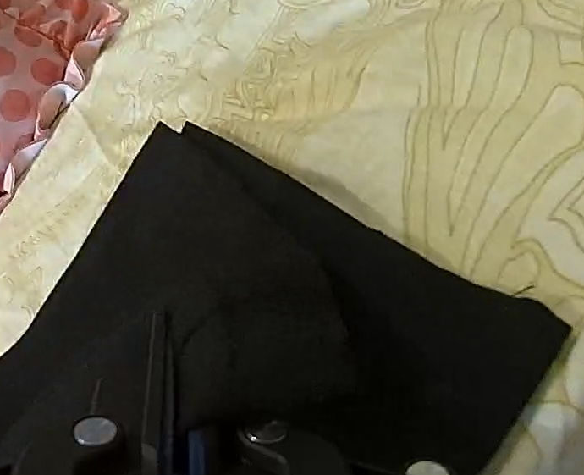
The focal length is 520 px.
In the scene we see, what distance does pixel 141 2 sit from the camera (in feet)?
1.186

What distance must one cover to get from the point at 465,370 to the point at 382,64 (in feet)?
0.330

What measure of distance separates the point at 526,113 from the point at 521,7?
0.038m

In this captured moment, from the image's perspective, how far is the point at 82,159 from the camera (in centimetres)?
30.0

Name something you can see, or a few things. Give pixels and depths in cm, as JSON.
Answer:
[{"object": "pants", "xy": [350, 292], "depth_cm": 13.3}, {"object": "cover", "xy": [477, 54], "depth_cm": 13.7}]

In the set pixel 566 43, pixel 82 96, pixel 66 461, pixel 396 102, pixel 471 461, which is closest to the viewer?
pixel 66 461

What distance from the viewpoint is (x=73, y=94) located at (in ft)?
1.262

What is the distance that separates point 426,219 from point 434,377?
0.130 ft

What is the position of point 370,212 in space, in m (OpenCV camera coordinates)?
(0.022, -0.006, 0.142)

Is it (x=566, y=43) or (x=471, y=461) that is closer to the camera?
(x=471, y=461)

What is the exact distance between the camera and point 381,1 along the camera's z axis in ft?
0.581

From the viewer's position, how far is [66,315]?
205 millimetres

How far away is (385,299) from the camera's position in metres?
0.126

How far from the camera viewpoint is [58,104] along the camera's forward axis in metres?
0.399

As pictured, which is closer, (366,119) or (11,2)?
(366,119)

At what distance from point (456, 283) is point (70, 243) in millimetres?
204

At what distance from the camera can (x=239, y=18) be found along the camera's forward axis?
24.7cm

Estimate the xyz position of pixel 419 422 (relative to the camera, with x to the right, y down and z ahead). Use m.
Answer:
(0.029, 0.040, 0.106)
